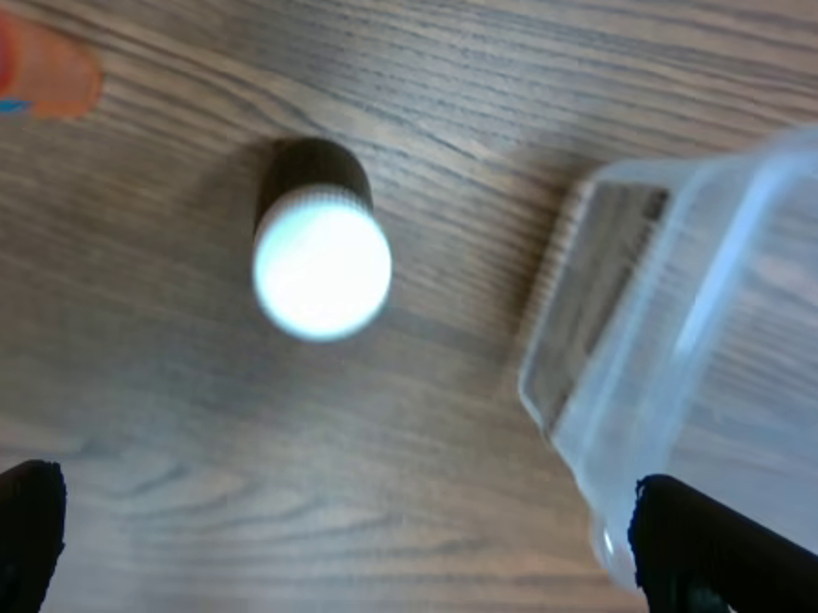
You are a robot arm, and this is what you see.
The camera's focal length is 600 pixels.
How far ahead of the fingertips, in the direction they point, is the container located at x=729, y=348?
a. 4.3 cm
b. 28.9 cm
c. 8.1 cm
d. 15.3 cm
d

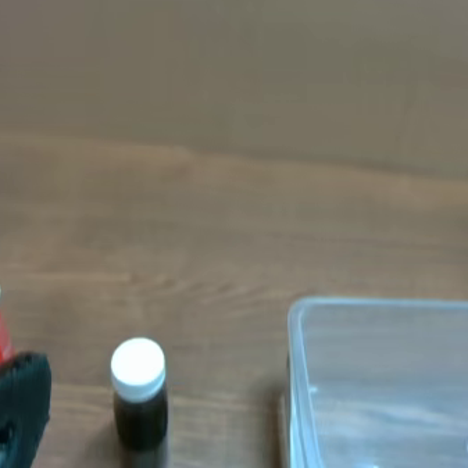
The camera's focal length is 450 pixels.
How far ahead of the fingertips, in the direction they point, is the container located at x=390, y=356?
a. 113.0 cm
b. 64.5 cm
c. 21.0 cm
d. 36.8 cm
c

